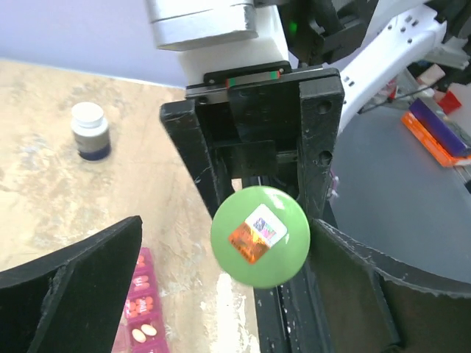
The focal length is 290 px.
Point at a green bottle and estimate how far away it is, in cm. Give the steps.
Pixel: (260, 234)
Edges: (260, 186), (260, 287)
Size in the image = 287 − 186 = 101 px
Physical size ≈ 5.0 cm
Depth = focal length × physical size ÷ size in the image = 290 × 5.0 ÷ 101 = 14.4 cm
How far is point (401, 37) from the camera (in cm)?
37.4
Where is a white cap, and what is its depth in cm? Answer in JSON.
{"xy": [87, 113], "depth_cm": 41.1}
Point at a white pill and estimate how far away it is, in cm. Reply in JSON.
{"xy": [148, 329], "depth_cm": 33.3}
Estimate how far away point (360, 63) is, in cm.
39.7
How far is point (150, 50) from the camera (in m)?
0.617
